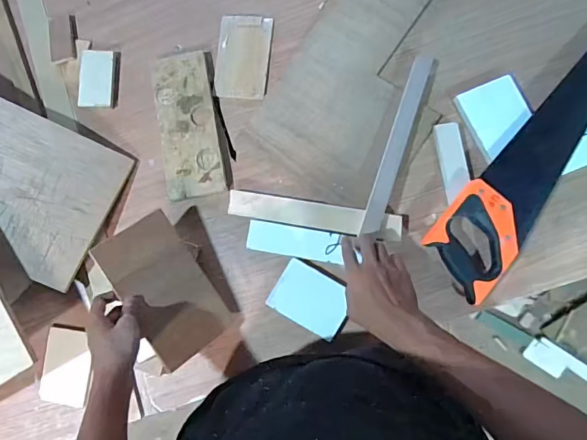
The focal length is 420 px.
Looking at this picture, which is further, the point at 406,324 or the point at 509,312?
the point at 509,312

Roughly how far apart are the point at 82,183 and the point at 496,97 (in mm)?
644

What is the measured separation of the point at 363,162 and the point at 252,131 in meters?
0.18

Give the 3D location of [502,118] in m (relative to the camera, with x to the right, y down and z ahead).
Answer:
(0.307, -0.151, 0.644)

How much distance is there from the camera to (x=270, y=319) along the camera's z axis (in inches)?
24.97

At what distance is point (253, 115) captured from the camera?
2.196ft

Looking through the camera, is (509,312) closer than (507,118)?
No

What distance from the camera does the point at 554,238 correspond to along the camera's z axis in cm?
63.8

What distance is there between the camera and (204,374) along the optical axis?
0.63 meters

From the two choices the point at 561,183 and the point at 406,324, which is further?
the point at 561,183

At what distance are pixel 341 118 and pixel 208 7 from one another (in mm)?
306

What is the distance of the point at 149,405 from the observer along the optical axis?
632 mm

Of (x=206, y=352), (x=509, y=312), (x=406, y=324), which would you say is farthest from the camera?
(x=509, y=312)

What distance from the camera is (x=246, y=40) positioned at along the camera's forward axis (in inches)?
26.57

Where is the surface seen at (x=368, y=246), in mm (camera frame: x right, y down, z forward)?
(96, 35, 558)

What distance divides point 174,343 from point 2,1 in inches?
26.46

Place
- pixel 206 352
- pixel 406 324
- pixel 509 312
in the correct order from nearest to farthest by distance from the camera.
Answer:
pixel 406 324, pixel 206 352, pixel 509 312

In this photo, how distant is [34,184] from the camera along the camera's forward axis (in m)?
0.61

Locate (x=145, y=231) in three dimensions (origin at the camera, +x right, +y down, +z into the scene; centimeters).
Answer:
(-21.1, 1.6, 57.5)

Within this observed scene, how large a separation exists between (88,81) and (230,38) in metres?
0.25

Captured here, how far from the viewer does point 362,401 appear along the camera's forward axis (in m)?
0.41

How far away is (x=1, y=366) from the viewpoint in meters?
0.54

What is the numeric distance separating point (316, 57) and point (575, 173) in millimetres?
419
